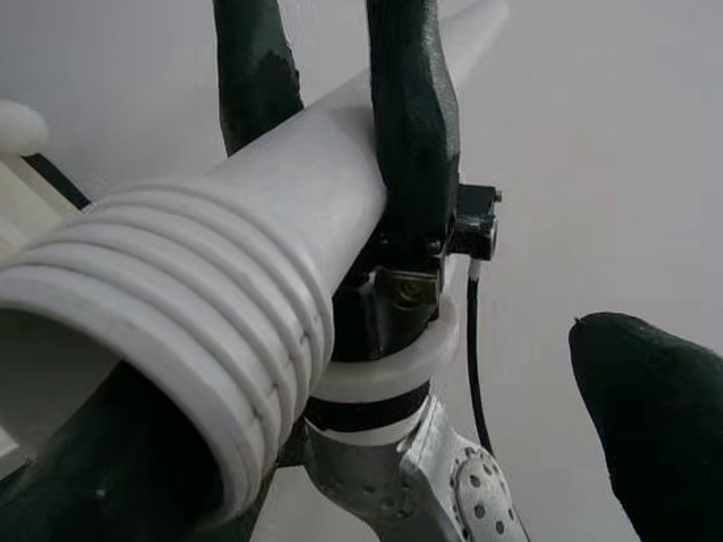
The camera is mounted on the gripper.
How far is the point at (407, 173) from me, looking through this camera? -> 11cm
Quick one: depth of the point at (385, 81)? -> 10cm
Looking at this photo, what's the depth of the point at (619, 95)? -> 57cm
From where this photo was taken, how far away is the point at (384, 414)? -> 18cm
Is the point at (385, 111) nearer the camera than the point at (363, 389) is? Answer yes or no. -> yes
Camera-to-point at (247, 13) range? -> 13cm
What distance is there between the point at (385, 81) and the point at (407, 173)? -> 2cm
